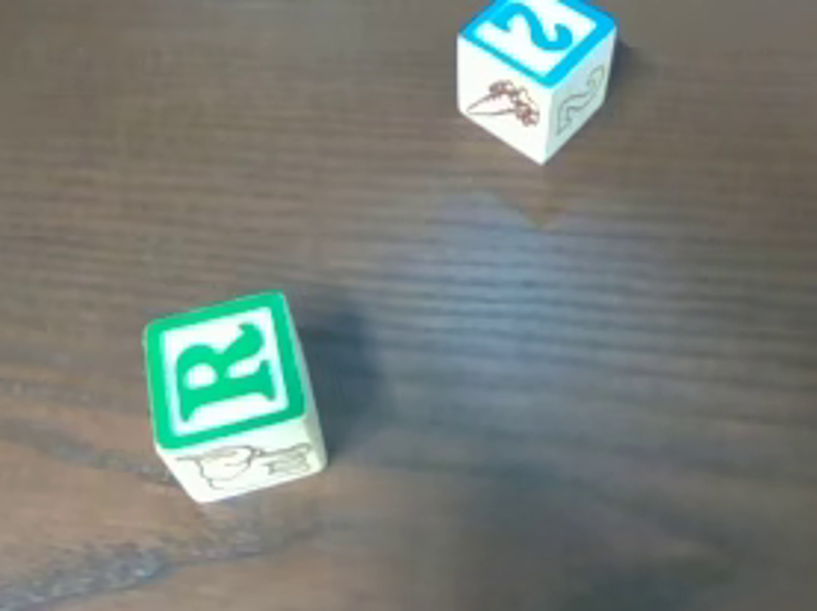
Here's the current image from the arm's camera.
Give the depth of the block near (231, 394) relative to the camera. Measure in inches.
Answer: Approximately 7.4 inches.
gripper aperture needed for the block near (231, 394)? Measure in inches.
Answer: Approximately 1.2 inches.
